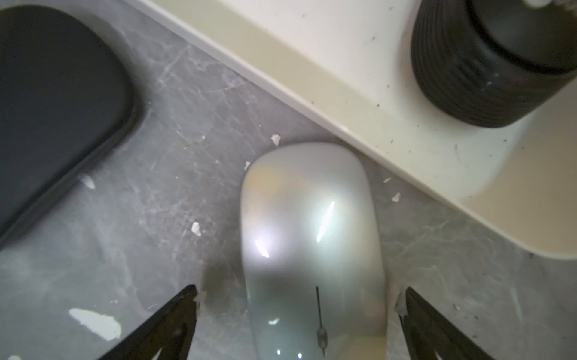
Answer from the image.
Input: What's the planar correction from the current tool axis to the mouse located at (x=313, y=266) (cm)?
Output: 0.9 cm right, then 2.0 cm up.
